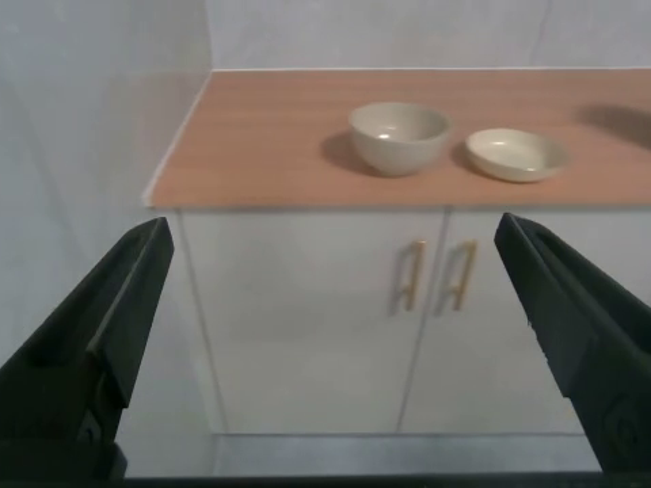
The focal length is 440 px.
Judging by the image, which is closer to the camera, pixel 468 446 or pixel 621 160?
pixel 621 160

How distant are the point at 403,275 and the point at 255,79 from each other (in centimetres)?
57.5

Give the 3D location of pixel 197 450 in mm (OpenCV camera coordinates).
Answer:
(-261, 420, 874)

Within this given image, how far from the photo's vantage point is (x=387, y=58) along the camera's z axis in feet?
3.442

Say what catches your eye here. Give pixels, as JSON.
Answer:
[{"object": "bowl", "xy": [399, 136]}]

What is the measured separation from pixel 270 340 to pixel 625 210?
23.52 inches

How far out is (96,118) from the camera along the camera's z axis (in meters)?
0.454

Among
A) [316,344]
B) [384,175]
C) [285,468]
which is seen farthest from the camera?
[285,468]

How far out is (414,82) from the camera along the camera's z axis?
98.9cm

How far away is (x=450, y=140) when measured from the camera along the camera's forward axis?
736 millimetres

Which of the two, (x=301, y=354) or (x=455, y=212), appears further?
(x=301, y=354)

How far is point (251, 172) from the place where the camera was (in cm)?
61.7

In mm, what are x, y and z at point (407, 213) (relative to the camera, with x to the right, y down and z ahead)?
(114, -43, 630)

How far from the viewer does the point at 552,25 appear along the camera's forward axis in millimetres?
1025

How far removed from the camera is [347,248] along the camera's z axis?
0.668 meters

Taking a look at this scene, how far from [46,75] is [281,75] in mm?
702

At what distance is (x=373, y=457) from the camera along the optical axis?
1.068 metres

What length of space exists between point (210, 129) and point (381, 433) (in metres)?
0.768
